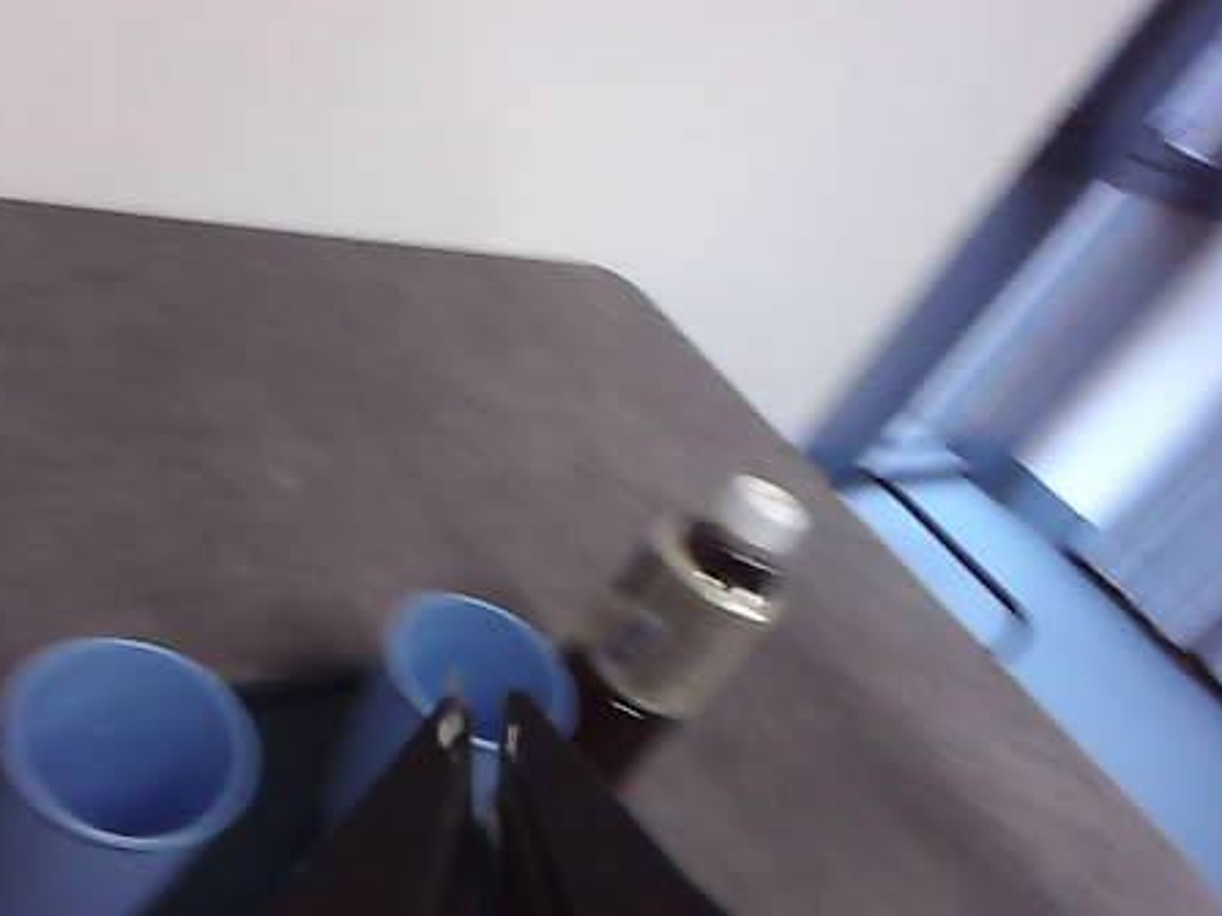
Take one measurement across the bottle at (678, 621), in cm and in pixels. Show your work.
Actual size ~ 6.6 cm
Endpoints: (622, 577), (736, 666)
Size in the image = sqrt((736 - 622)**2 + (666 - 577)**2) = 145 px
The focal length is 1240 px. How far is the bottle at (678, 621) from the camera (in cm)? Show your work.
Depth = focal length * actual size / size in the image = 1240 * 6.6 / 145 = 56.4 cm
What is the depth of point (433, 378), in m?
0.930
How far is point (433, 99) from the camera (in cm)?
98.9
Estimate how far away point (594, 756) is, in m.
0.602
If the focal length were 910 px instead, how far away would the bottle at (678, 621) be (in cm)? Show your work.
Depth = focal length * actual size / size in the image = 910 * 6.6 / 145 = 41.4 cm
